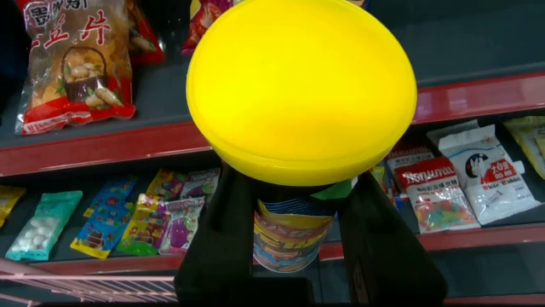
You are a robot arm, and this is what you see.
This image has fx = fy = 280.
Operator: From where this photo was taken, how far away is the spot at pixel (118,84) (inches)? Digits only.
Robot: 14.4
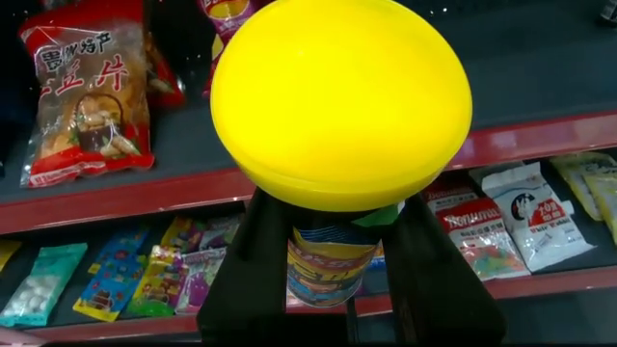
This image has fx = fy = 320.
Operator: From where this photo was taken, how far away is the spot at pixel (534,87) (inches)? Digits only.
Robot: 14.0
